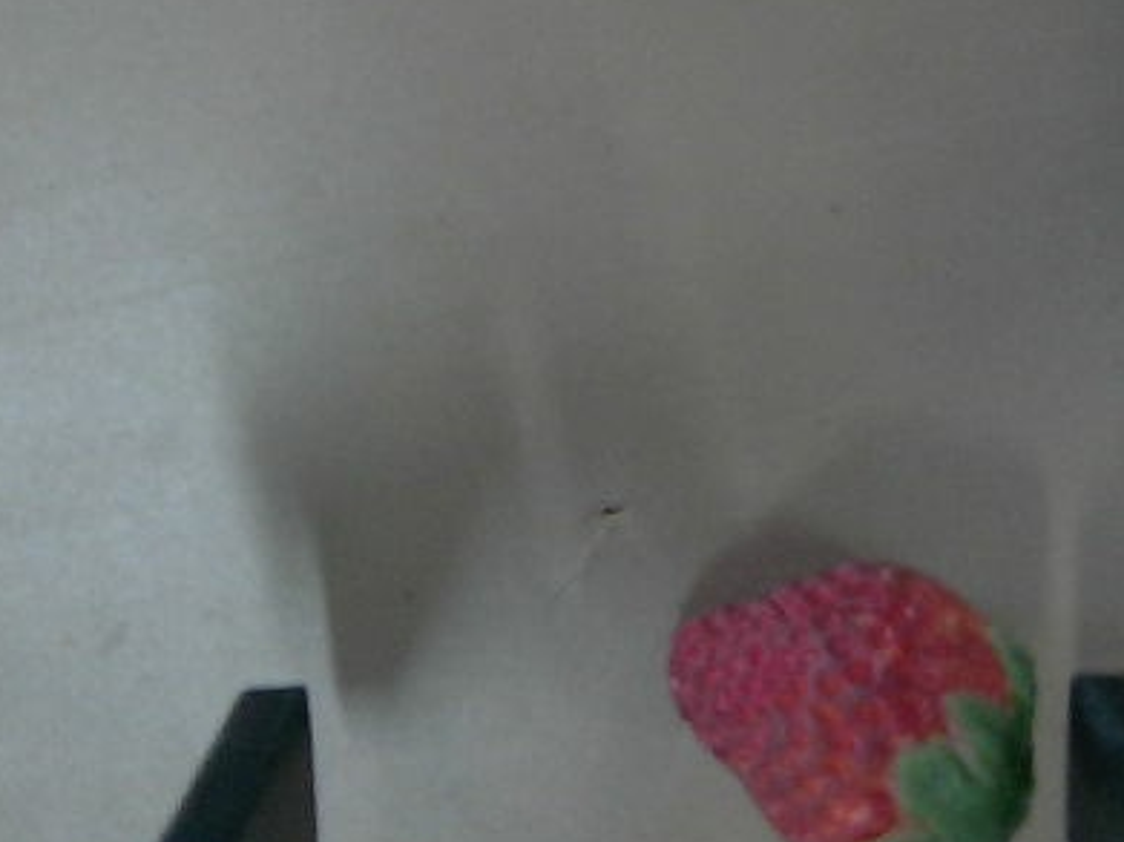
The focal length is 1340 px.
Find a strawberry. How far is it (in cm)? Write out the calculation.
Location: (860, 702)
Edge pixels: (760, 806), (982, 618)
Span in the image = √((982 − 760)² + (806 − 618)²) = 291 px
Actual span ≈ 3.1 cm
Distance = focal length × actual span ÷ span in the image = 1340 × 3.1 ÷ 291 = 14.3 cm
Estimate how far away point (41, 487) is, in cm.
15.4
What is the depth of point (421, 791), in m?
0.16
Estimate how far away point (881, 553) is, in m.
0.16
